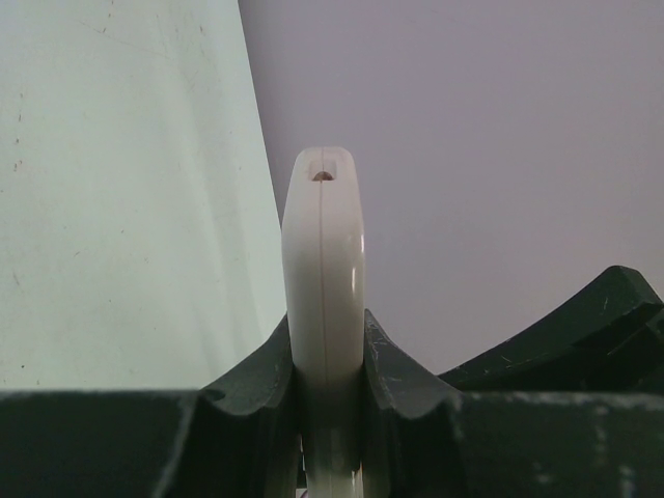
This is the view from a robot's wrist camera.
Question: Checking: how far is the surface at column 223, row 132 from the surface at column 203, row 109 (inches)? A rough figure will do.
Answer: 2

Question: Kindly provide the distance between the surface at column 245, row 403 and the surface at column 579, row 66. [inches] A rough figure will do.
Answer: 30

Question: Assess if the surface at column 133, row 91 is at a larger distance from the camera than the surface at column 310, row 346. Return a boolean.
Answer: true

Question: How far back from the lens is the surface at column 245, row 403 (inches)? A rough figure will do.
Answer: 3

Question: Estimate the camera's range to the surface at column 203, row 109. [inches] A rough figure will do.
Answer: 19

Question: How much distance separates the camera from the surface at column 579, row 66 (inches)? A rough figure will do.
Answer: 25

